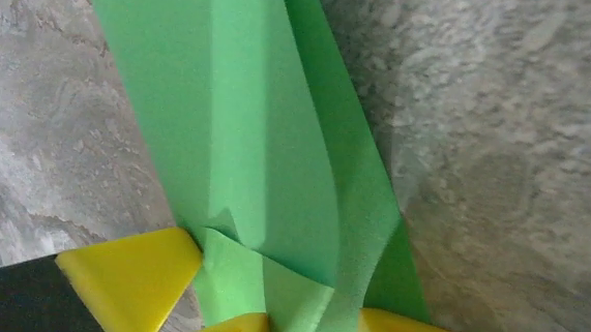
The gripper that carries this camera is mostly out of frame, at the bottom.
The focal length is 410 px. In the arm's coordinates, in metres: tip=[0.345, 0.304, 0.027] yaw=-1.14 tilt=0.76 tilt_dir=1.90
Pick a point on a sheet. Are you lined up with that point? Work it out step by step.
Sheet: pixel (246, 115)
Going straight down, the gripper lands at: (323, 323)
Offset right in the picture ≈ -0.023 m
Offset up in the picture ≈ 0.047 m
Picture right, in the arm's axes = (cos(yaw), sin(yaw)) = (cos(-1.14), sin(-1.14)) = (0.418, -0.909)
Picture up, in the arm's axes = (-sin(yaw), cos(yaw)) = (0.909, 0.418)
Move = offset right × picture right + offset up × picture up = -0.023 × (0.418, -0.909) + 0.047 × (0.909, 0.418) = (0.033, 0.041) m
Target = tip + move = (0.345, 0.304) + (0.033, 0.041) = (0.378, 0.345) m
Length of the move = √(0.033² + 0.041²) = 0.053 m
Lined up (within 0.02 m)? 0.053 ≥ 0.02, so no
